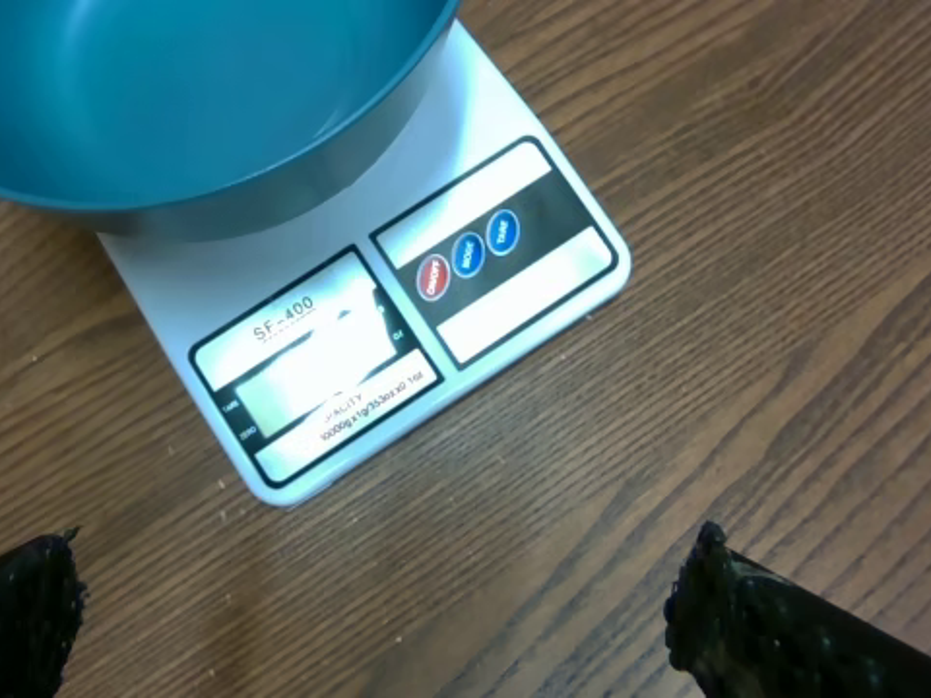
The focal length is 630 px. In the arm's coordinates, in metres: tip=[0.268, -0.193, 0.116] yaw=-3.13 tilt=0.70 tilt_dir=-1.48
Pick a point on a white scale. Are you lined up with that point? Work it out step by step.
White scale: pixel (336, 320)
Going straight down, the gripper lands at: (408, 534)
Error right in the picture ≈ -0.023 m
Error up in the picture ≈ 0.070 m
Picture right, in the arm's axes = (cos(yaw), sin(yaw)) = (cos(-3.13), sin(-3.13)) = (-1.000, -0.012)
Picture up, in the arm's axes = (-sin(yaw), cos(yaw)) = (0.012, -1.000)
Move = error right × picture right + error up × picture up = -0.023 × (-1.000, -0.012) + 0.070 × (0.012, -1.000) = (0.024, -0.070) m
Goal = tip + move = (0.268, -0.193) + (0.024, -0.070) = (0.292, -0.263) m
Length of the move = √(0.024² + (-0.070)²) = 0.074 m
Lined up (within 0.02 m)? 0.074 ≥ 0.02, so no
